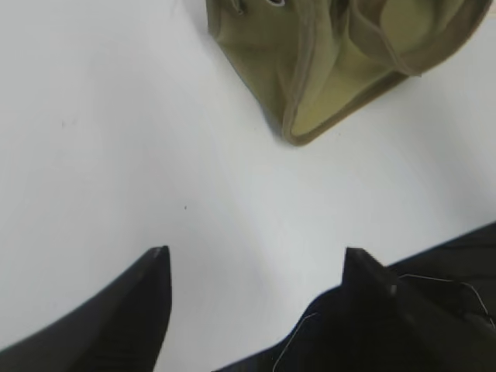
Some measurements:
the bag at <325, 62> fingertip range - 7.3 in
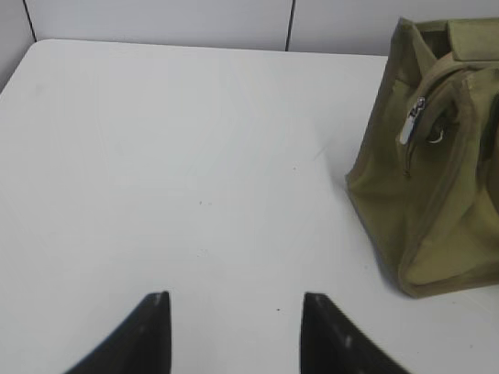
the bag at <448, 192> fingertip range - 10.8 in
